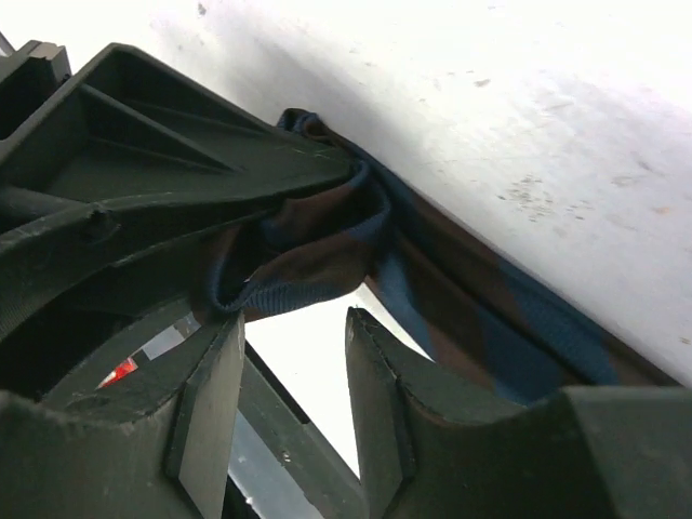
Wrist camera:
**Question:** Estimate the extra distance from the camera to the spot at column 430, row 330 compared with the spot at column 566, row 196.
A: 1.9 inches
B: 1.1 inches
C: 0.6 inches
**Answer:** A

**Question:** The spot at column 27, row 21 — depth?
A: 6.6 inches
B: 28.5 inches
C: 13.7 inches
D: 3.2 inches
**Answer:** C

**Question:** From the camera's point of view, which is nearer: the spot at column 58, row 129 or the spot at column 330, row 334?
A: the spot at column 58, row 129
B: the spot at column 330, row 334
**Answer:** A

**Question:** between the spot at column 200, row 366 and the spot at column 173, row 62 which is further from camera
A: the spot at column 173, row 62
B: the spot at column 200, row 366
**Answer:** A

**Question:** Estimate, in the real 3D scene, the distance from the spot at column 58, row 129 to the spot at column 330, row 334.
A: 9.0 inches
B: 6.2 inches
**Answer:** B

